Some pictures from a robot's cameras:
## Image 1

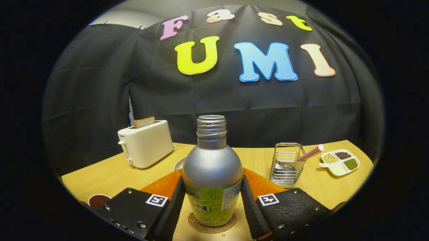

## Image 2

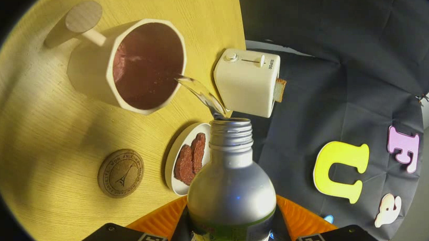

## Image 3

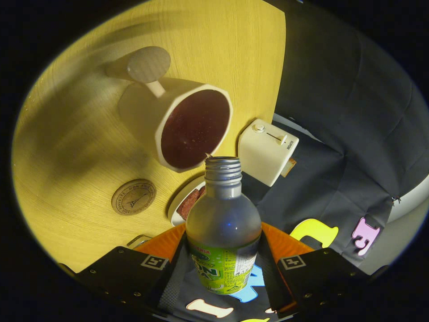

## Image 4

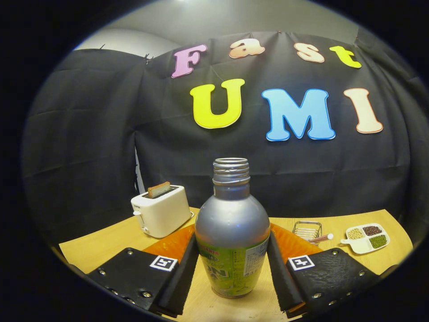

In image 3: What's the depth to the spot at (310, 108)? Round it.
70 cm

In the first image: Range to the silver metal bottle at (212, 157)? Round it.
10 cm

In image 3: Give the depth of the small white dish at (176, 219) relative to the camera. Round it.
37 cm

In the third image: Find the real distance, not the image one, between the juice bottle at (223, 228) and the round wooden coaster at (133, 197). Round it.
19 cm

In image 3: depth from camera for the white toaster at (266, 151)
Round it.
37 cm

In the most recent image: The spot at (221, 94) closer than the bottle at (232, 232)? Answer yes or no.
No

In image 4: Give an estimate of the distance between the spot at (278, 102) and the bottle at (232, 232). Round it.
71 cm

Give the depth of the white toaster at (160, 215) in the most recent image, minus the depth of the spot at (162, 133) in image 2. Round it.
14 cm

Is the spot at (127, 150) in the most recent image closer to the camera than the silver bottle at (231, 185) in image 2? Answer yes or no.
No

